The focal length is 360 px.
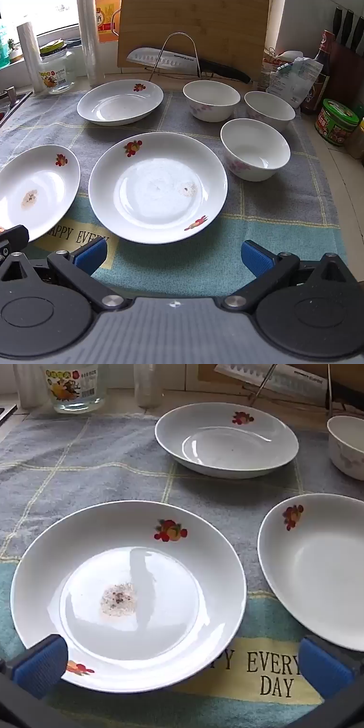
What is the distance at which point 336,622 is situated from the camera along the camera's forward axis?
276 mm

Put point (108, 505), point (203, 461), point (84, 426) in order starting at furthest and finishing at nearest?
1. point (84, 426)
2. point (203, 461)
3. point (108, 505)

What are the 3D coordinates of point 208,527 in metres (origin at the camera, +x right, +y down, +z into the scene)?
(0.023, -0.016, 0.310)

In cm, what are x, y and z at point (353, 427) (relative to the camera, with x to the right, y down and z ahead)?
(24.5, -17.2, 44.9)

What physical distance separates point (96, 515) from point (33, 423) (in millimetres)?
292

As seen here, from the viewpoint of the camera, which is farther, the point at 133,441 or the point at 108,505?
the point at 133,441

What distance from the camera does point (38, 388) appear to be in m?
0.547

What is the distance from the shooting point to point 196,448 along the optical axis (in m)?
0.448

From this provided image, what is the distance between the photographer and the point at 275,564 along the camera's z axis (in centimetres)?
30.5

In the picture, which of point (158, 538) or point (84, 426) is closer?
point (158, 538)

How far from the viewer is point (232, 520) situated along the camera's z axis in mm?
364

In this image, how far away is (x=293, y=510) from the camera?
1.120ft

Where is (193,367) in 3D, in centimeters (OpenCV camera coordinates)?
(2.0, -31.6, 57.5)

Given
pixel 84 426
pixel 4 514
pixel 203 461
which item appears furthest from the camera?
pixel 84 426

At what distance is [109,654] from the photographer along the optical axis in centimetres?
25.0

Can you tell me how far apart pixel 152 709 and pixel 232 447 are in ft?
1.124

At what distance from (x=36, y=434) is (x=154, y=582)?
1.073 feet

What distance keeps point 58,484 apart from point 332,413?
0.416 meters

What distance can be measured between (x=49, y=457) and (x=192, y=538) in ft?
0.797

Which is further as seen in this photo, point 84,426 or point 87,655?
point 84,426

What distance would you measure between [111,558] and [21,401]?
16.76 inches

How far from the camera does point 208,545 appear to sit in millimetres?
306

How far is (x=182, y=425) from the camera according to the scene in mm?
470
